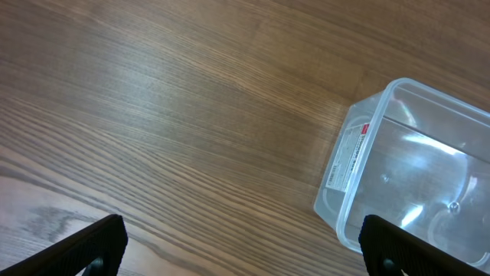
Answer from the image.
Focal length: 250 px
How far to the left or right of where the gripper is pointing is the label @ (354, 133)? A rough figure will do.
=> right by 12 centimeters
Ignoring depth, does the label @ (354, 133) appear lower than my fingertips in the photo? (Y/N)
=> N
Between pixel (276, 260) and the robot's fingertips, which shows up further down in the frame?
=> pixel (276, 260)
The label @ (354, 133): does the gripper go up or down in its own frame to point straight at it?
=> down
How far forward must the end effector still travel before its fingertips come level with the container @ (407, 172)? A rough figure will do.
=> 23 centimeters
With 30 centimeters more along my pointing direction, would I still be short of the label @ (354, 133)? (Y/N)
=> N
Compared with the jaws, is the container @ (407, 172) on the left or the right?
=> right
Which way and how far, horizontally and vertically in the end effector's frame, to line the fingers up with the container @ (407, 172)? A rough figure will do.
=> right by 23 centimeters, then down by 13 centimeters
